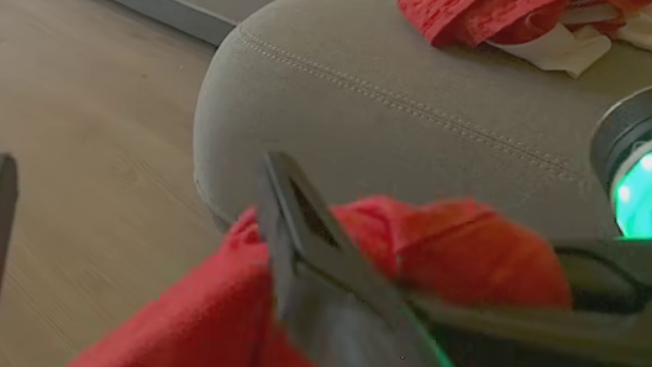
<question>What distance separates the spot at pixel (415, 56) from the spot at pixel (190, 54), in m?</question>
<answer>0.759</answer>
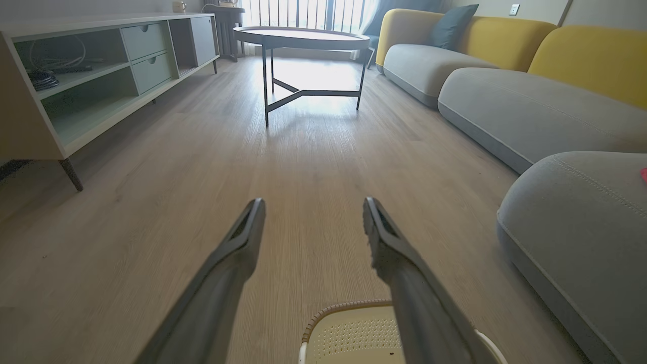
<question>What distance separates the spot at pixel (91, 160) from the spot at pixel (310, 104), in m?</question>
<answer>1.216</answer>
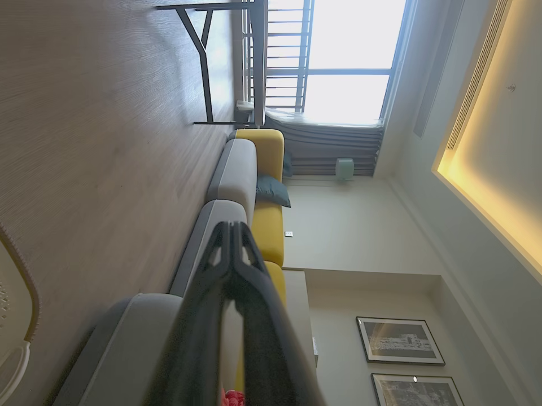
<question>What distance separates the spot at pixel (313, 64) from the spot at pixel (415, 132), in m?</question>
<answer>1.462</answer>
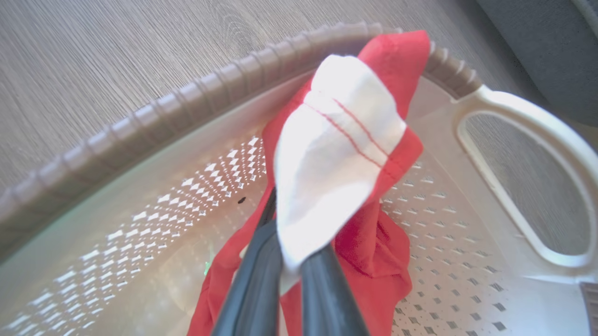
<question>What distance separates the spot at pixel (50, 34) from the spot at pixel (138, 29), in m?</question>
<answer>0.080</answer>
